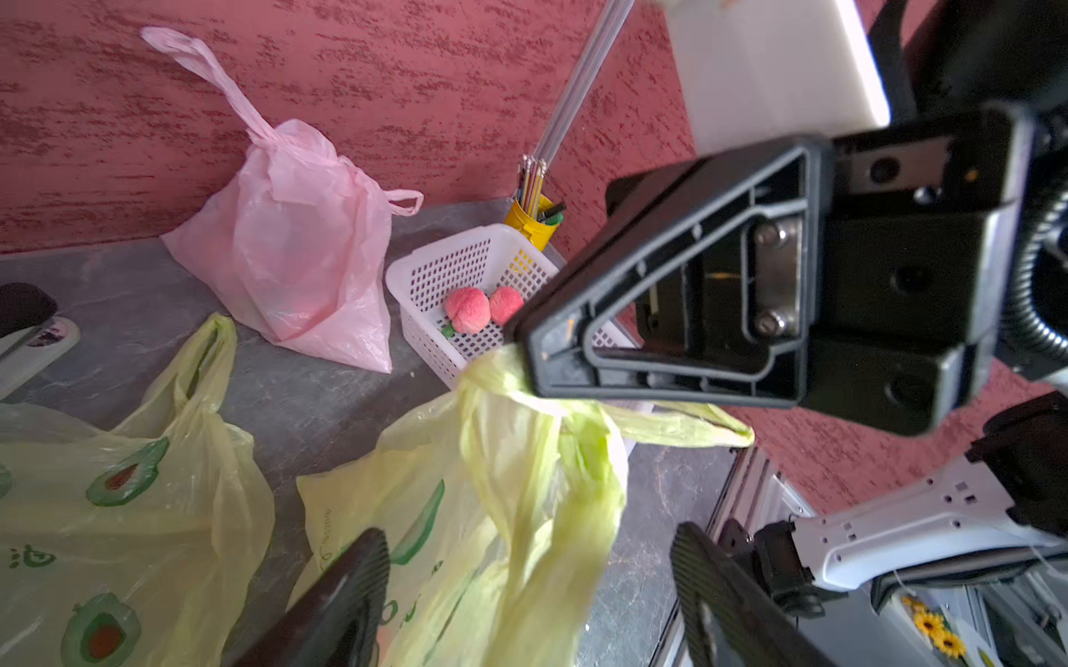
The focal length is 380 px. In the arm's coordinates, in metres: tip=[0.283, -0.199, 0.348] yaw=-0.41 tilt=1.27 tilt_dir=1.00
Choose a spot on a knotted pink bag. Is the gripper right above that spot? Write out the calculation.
Knotted pink bag: at (295, 242)
Going straight down, the gripper lands at: (351, 662)
Gap right in the picture ≈ -0.163 m
Gap up in the picture ≈ 0.300 m
Picture right, in the arm's axes = (cos(yaw), sin(yaw)) = (cos(-0.41), sin(-0.41)) = (0.917, -0.399)
Picture up, in the arm's axes = (-sin(yaw), cos(yaw)) = (0.399, 0.917)
Move = gap right × picture right + gap up × picture up = -0.163 × (0.917, -0.399) + 0.300 × (0.399, 0.917) = (-0.030, 0.340) m
Goal = tip + move = (0.283, -0.199) + (-0.030, 0.340) = (0.253, 0.141) m
Length of the move = √((-0.030)² + 0.340²) = 0.341 m
Lined up (within 0.02 m)? 0.341 ≥ 0.02, so no
